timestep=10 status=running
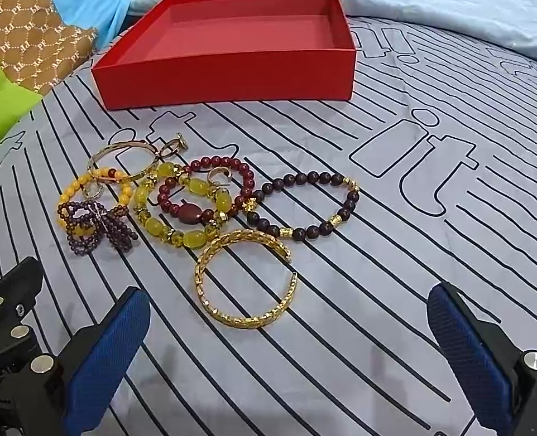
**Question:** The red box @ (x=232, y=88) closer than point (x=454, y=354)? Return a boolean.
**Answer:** False

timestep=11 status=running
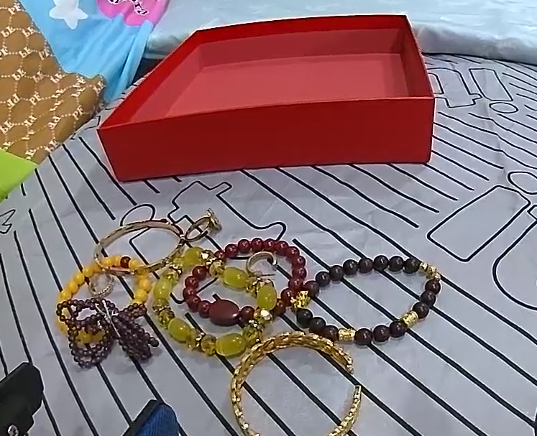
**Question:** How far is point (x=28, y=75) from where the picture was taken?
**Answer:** That's 47.0 cm.

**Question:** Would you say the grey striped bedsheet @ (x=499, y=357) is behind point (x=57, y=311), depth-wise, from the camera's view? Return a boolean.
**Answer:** False

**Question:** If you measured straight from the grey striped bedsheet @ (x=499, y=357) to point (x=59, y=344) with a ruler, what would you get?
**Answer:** Around 23.2 cm, point to point.

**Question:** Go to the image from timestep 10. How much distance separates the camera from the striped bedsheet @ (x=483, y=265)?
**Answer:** 18.1 cm or so.

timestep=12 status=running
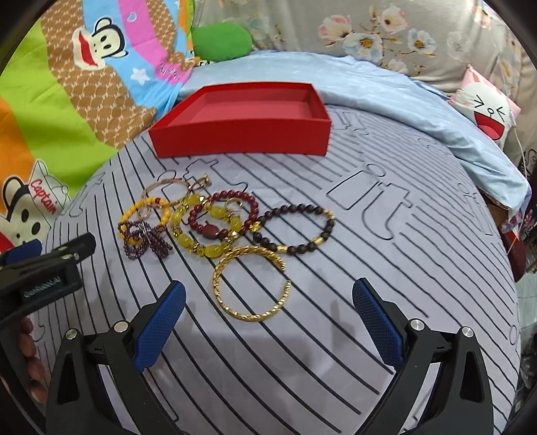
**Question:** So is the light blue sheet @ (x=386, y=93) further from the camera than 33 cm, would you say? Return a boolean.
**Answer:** True

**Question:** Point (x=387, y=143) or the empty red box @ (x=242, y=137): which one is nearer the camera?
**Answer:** That's the empty red box @ (x=242, y=137).

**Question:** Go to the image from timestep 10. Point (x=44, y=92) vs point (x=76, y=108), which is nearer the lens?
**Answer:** I'd say point (x=76, y=108).

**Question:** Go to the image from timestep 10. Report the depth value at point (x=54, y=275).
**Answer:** The camera is 19.8 cm from point (x=54, y=275).

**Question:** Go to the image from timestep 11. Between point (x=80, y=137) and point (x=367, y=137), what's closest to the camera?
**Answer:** It looks like point (x=367, y=137) is nearer.

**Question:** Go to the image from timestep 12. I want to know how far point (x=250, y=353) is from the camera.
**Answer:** About 11.7 cm.

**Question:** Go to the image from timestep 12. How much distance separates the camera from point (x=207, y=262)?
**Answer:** Roughly 16.1 cm.

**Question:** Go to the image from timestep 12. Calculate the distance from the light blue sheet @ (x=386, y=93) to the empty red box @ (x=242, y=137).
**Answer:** Just about 47.8 cm.

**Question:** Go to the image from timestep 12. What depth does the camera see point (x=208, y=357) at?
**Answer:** Point (x=208, y=357) sits about 11.3 cm away.

